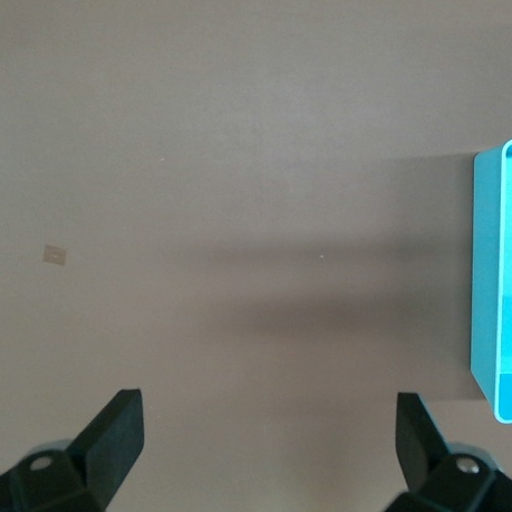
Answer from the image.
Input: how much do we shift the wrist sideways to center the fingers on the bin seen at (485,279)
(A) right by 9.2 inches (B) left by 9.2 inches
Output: (A) right by 9.2 inches
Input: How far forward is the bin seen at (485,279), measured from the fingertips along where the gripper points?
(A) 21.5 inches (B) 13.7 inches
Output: (B) 13.7 inches
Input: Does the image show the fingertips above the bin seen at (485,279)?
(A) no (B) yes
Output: (A) no
